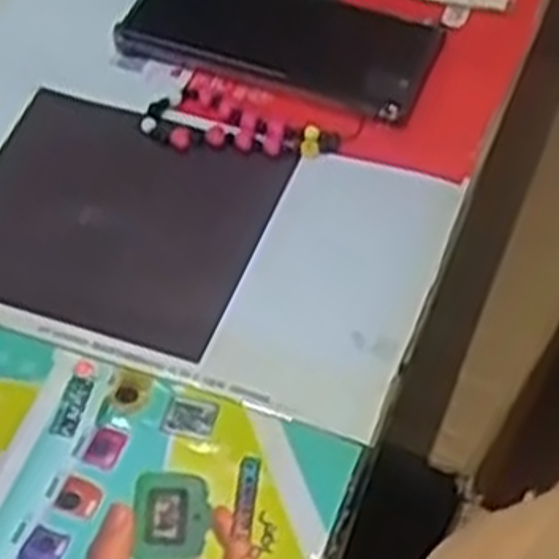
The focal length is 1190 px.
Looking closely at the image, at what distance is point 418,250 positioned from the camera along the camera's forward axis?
0.576m

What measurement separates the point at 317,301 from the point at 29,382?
137mm

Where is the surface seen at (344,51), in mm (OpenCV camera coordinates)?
(34, -122, 668)

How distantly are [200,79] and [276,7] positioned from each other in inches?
2.77

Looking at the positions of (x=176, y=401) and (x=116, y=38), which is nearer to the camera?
(x=176, y=401)

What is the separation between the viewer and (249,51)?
2.171 feet

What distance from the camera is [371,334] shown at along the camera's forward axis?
0.546 meters

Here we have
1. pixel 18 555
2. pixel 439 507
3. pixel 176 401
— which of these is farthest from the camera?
pixel 439 507

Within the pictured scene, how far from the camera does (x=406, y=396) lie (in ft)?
2.133

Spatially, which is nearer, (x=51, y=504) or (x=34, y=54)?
(x=51, y=504)

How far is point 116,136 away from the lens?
2.034 ft

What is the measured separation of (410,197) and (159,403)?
171 mm

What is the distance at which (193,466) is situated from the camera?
19.65 inches

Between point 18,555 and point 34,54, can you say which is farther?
point 34,54

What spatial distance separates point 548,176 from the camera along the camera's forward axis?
766mm

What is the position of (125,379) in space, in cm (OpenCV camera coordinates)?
(-6.8, 4.4, 52.7)

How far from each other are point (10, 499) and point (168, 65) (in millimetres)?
267

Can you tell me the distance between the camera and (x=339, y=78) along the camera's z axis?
0.657m

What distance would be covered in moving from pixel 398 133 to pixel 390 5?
0.091 metres

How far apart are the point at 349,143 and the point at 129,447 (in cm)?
20.8

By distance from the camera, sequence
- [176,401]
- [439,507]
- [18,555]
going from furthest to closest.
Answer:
[439,507] > [176,401] > [18,555]

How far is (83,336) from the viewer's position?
538mm

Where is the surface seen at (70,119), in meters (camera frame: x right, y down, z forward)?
(-0.109, -0.083, 0.626)
